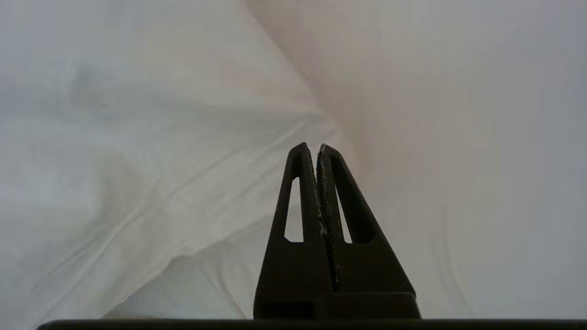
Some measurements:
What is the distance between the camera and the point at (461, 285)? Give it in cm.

20.4 centimeters

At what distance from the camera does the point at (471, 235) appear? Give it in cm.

20.0 centimeters

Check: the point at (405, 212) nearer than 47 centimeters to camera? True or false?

True

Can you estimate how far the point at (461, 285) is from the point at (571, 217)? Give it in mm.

78 millimeters

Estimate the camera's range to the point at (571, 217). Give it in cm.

17.9 centimeters

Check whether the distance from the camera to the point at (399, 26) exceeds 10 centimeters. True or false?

True

